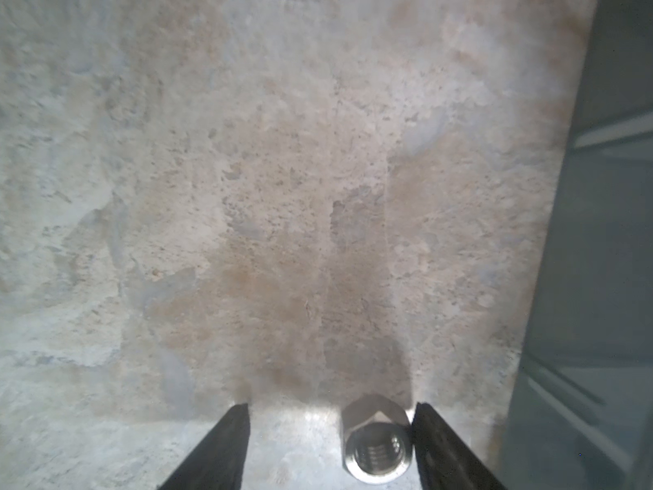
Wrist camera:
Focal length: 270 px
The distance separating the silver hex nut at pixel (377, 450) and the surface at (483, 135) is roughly 10 cm.
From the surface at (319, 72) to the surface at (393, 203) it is 4 cm.
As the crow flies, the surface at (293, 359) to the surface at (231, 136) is 7 cm.
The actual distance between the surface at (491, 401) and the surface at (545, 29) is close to 12 cm.
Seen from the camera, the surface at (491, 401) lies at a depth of 10 cm.
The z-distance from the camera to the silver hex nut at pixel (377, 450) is 8 cm.
